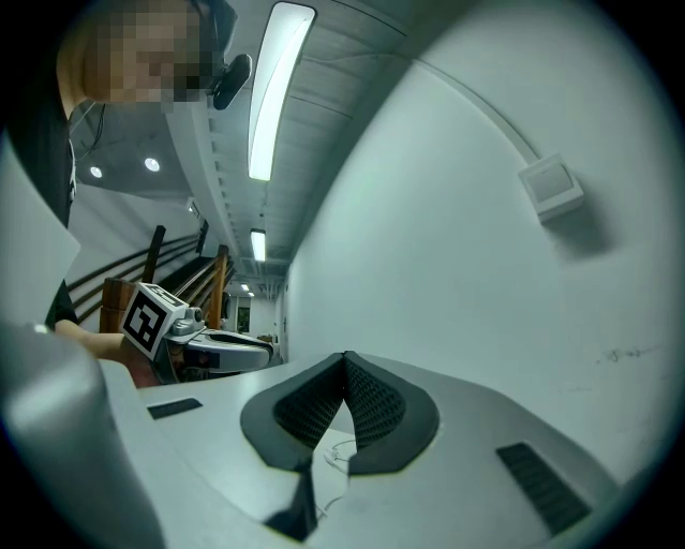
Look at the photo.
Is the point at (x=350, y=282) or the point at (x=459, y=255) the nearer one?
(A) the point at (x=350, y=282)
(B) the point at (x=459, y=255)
B
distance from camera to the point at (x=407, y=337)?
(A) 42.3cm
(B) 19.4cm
A
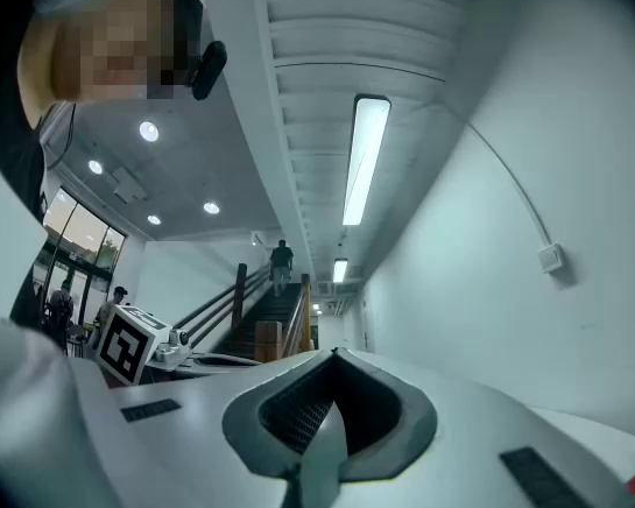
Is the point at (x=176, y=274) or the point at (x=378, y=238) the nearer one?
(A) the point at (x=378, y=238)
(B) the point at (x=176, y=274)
B
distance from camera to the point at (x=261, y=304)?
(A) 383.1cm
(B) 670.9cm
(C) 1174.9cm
A
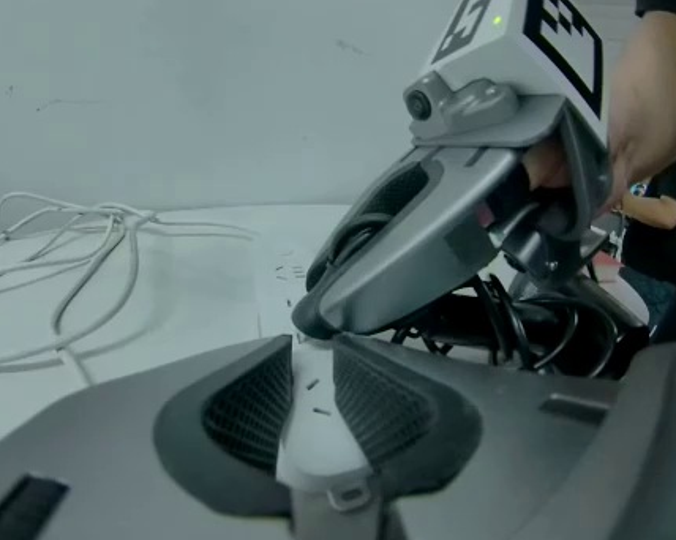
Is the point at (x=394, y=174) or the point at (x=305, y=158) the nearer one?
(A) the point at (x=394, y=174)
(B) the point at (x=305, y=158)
A
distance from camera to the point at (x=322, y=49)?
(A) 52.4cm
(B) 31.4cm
B
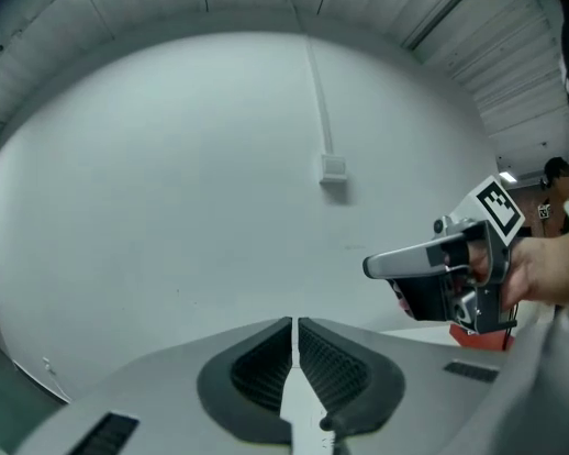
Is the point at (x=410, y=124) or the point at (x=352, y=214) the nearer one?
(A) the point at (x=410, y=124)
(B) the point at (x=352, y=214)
B
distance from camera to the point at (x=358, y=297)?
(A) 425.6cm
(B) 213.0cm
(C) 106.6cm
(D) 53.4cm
D
